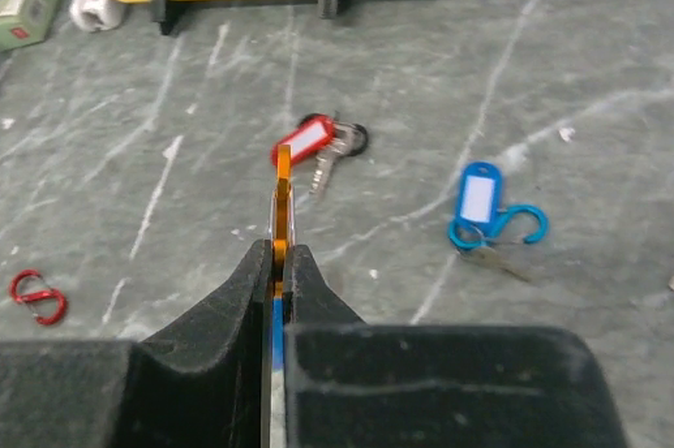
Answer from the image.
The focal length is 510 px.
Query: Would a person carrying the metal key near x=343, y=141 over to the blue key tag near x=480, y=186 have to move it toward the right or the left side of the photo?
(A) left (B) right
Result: B
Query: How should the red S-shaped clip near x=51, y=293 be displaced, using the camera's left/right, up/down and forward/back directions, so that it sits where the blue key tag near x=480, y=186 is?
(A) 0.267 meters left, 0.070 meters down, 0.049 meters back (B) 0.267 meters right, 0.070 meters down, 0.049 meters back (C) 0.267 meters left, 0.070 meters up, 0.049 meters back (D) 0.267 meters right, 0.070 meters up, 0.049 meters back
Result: D
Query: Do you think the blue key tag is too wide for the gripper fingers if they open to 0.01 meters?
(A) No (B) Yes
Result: B
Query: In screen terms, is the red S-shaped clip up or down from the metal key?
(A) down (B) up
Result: A
